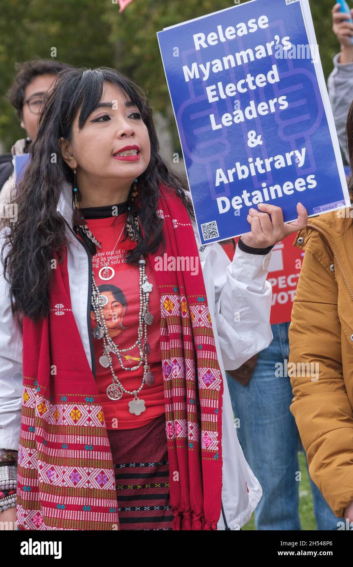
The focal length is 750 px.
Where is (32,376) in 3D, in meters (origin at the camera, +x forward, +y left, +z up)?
(2.50, 0.48, -0.31)

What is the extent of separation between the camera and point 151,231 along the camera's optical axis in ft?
8.68

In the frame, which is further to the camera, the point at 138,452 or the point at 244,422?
the point at 244,422

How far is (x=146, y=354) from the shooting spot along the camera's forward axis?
8.31ft

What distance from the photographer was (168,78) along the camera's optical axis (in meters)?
2.48

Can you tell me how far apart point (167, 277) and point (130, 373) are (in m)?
0.35

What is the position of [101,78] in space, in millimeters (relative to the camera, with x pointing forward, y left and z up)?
(2607, 261, 713)

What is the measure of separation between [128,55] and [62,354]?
33.6 feet

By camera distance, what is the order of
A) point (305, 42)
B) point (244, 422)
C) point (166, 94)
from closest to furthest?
point (305, 42) → point (244, 422) → point (166, 94)

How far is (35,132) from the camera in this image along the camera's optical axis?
13.9 feet

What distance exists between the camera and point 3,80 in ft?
38.9

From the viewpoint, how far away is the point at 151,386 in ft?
8.27

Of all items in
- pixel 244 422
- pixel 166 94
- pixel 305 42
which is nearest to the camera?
pixel 305 42

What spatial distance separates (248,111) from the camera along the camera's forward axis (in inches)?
95.7

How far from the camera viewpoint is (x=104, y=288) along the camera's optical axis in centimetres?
257

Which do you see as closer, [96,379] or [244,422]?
[96,379]

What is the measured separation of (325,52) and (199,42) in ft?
23.1

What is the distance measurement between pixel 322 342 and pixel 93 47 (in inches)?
446

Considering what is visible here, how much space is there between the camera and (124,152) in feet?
8.34

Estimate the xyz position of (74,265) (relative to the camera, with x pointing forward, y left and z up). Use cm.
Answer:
(260, 35, 6)

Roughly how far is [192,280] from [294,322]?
366 mm

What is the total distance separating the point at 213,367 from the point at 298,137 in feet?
2.59

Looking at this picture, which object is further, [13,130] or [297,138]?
[13,130]
